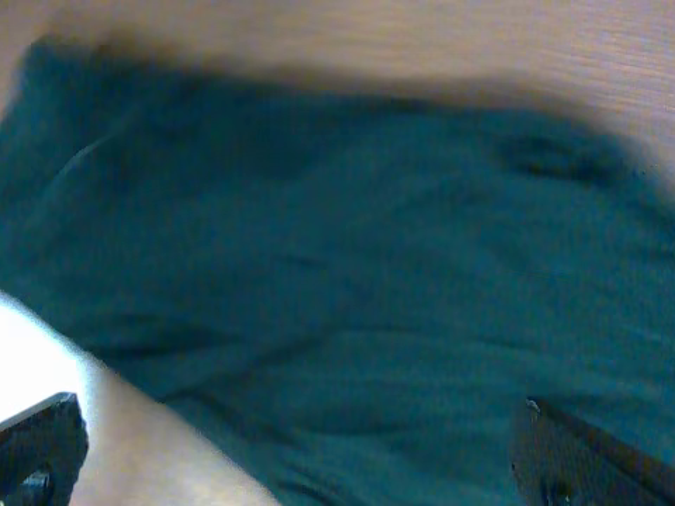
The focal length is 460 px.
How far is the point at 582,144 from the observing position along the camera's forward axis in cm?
29.0

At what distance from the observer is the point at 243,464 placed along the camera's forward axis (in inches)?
13.07

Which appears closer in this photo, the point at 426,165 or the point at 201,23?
the point at 426,165

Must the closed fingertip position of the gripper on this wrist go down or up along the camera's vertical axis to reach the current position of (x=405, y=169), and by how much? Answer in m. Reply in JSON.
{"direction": "up", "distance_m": 0.091}

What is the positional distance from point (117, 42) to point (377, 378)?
33.8 centimetres

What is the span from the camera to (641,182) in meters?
0.284

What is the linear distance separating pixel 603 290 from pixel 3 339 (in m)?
0.471

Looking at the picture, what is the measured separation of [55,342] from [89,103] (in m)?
0.205

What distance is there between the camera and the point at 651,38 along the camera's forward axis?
0.283 meters

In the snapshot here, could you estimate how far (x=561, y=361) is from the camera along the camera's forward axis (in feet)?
0.953

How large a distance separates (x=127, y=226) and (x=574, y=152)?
32.4 centimetres

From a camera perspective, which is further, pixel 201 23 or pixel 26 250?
pixel 26 250

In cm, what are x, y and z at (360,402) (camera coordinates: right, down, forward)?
(1.5, 10.2, 31.4)

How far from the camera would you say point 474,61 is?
11.96 inches

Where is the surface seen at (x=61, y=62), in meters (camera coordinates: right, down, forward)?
(-0.239, -0.165, 0.372)

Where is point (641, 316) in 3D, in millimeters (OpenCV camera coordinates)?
(178, 38, 282)

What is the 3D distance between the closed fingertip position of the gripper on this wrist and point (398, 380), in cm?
22.6

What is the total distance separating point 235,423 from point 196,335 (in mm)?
72

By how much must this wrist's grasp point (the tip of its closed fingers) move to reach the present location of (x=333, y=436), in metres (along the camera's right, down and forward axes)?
(0.006, 0.093, 0.223)

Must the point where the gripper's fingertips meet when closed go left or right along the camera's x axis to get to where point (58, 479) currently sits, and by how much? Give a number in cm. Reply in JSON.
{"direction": "left", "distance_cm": 4.5}

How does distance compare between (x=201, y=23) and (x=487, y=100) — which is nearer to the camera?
(x=487, y=100)

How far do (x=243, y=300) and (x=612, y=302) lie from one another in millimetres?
238

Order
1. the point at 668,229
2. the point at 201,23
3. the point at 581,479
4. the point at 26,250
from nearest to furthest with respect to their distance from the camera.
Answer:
1. the point at 581,479
2. the point at 668,229
3. the point at 201,23
4. the point at 26,250

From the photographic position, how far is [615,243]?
0.939 ft

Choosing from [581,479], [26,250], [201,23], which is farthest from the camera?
[26,250]

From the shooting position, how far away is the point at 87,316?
362 mm

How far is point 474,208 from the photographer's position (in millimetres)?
303
